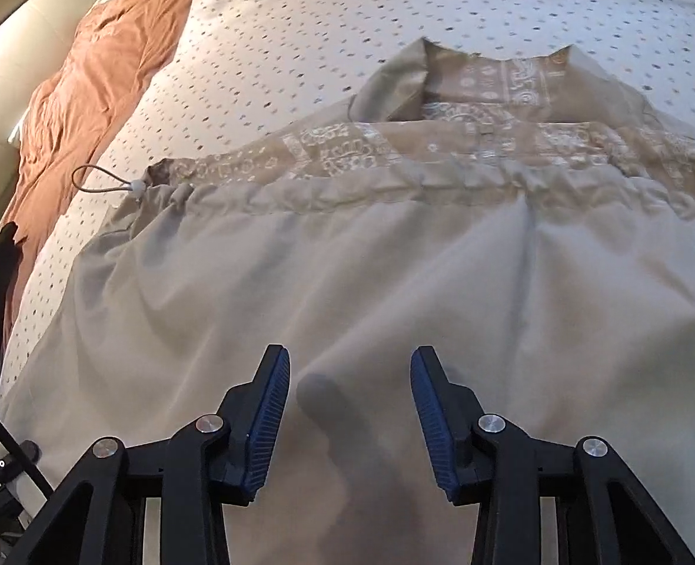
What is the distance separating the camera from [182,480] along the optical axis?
6.2cm

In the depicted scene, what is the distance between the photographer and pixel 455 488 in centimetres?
7.0

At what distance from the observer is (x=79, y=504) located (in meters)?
0.052

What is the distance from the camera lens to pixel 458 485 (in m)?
0.069

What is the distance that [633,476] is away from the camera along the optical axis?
0.052 metres

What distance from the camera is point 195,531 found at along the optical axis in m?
0.050

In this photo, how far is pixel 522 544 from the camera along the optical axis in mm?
46

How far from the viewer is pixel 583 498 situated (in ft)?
0.184

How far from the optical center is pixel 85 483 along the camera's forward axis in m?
0.056
